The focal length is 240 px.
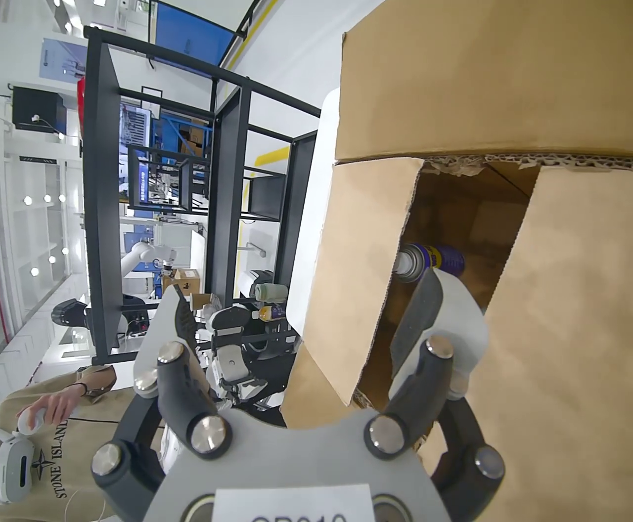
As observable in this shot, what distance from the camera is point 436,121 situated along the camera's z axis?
0.164m

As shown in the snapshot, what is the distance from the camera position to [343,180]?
0.258m

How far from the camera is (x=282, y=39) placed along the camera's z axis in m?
2.109

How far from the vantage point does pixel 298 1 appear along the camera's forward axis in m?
1.882

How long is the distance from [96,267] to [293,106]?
66.5 centimetres

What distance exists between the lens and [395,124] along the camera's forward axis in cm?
19.5

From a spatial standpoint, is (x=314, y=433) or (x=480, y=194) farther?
(x=480, y=194)

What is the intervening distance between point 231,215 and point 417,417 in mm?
698

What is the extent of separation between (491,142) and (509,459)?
18.7 centimetres

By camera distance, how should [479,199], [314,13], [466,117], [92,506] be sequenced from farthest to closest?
[314,13]
[92,506]
[479,199]
[466,117]

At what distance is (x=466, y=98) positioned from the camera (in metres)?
0.144

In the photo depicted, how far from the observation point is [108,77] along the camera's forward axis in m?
0.515

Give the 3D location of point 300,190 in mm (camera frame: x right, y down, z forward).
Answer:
(-40, -303, 1040)

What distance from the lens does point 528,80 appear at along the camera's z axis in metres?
0.115

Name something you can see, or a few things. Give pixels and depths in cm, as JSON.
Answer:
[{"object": "spray can", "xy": [434, 259], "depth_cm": 27.2}]

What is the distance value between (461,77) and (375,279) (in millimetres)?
159

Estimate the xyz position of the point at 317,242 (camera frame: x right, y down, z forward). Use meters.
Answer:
(0.018, -0.042, 0.588)

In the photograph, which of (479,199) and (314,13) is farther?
(314,13)
